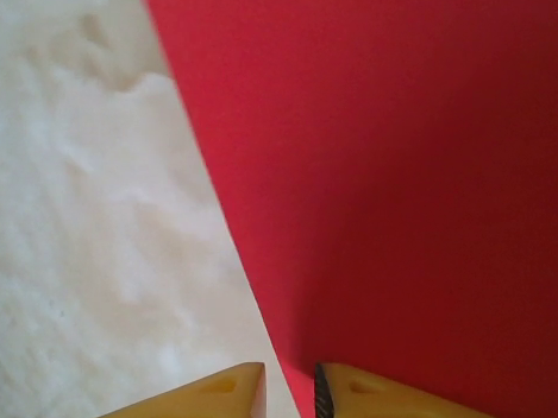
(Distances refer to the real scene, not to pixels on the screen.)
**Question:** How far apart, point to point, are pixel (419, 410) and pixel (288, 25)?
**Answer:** roughly 6.3 centimeters

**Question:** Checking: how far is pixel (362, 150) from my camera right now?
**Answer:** roughly 7.3 centimeters

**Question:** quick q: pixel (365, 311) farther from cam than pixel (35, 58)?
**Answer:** no

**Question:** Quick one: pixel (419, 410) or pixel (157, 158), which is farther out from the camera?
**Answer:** pixel (157, 158)

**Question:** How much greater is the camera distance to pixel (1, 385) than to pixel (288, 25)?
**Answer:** roughly 22.2 centimeters

